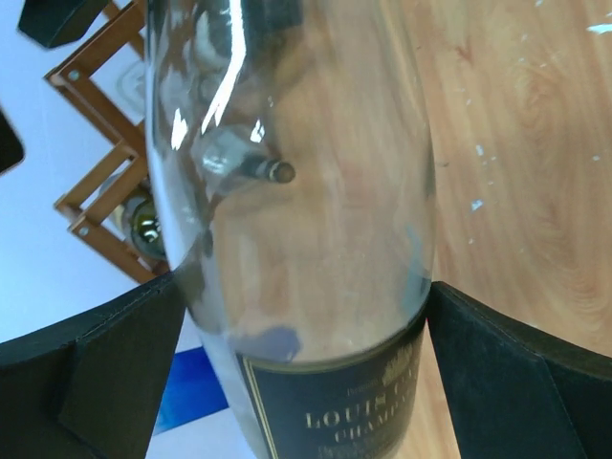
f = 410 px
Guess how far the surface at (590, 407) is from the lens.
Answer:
0.062 m
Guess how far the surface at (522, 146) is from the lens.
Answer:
0.286 m
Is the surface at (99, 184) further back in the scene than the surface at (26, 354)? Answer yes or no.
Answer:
yes
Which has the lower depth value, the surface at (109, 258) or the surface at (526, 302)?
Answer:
the surface at (526, 302)
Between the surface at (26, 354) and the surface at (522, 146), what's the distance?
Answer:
0.303 m
